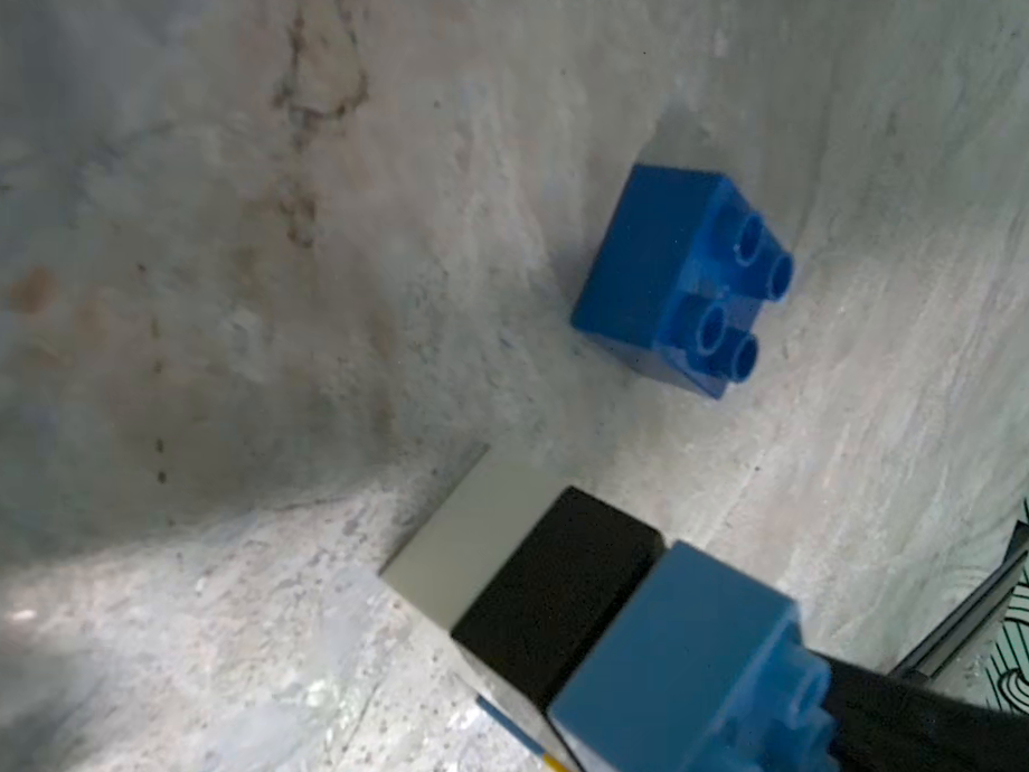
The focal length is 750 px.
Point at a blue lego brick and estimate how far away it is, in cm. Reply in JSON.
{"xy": [687, 271], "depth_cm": 13.3}
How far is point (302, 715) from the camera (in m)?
0.132
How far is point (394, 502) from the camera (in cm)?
13.0
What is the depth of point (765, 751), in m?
0.113
